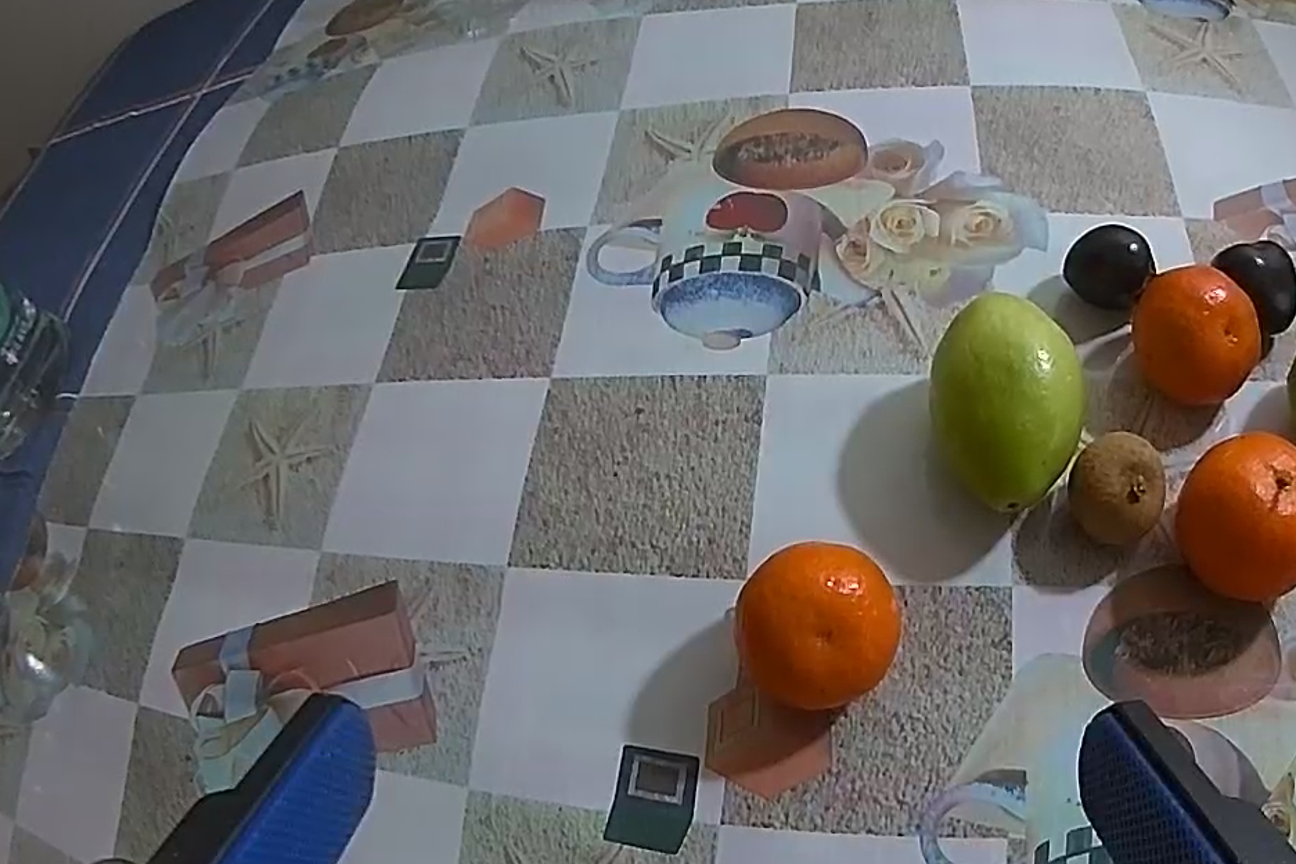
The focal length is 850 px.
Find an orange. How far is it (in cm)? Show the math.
Pixel: (816, 611)
Opposite edges: (817, 542), (817, 709)
Apparent size = 709 - 542 = 167 px
Physical size ≈ 3.6 cm
Depth = focal length · physical size / apparent size = 850 · 3.6 / 167 = 18.3 cm
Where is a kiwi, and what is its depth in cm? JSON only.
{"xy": [1116, 492], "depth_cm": 17.8}
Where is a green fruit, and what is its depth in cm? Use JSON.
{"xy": [1008, 373], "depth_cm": 18.4}
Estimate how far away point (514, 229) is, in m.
0.286
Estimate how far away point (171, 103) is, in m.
0.421
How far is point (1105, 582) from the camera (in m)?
0.190
